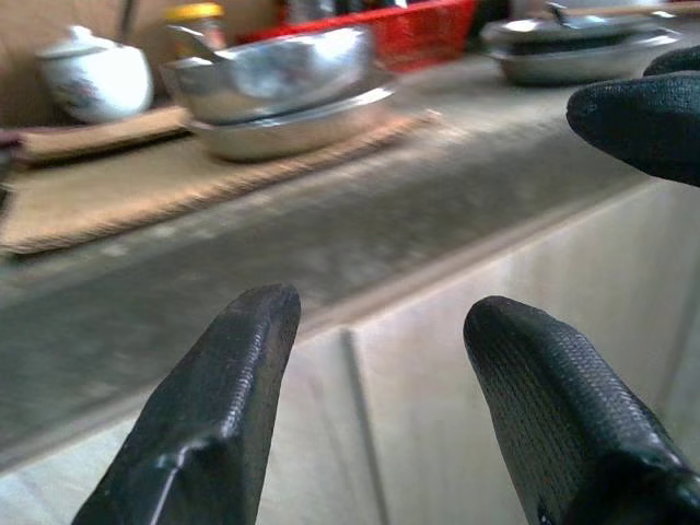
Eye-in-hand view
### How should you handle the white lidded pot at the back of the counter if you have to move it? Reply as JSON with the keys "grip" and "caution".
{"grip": "hold the body gently and keep it upright", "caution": "the lid may slide off and the pot may be breakable, so move slowly"}

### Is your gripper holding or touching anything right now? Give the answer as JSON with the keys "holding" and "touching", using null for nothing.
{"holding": null, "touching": null}

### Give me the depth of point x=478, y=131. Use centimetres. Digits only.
32.0

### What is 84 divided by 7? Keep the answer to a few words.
12

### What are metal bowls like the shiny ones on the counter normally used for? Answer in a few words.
Holding or mixing food

